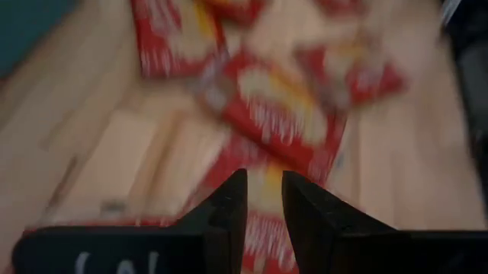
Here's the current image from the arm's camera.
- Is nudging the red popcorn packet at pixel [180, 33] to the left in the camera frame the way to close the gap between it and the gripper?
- no
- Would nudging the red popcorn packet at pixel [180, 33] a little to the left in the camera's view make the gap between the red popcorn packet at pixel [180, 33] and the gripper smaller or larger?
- larger
